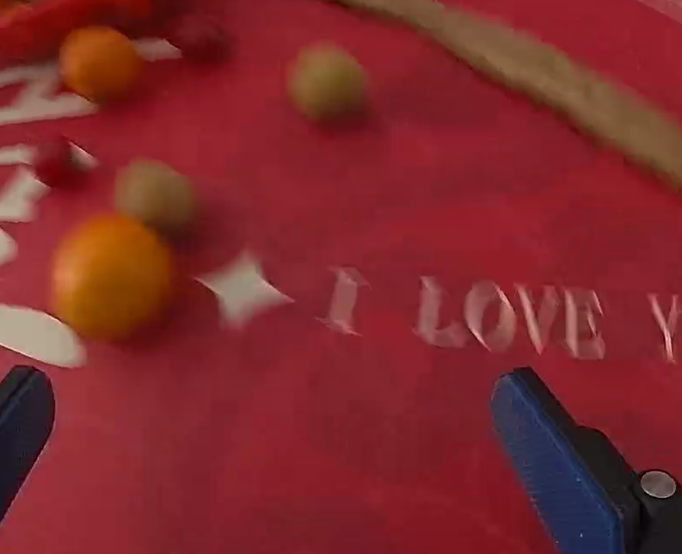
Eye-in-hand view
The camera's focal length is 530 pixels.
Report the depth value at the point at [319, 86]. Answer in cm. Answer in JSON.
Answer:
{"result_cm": 18.2}
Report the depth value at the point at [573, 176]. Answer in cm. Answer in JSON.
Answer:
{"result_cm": 17.2}
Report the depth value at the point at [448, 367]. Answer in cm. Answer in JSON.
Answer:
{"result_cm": 14.4}
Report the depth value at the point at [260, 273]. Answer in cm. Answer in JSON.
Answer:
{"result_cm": 16.6}
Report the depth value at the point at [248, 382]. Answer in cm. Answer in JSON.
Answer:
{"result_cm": 14.7}
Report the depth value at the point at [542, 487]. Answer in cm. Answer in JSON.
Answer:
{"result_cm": 9.1}
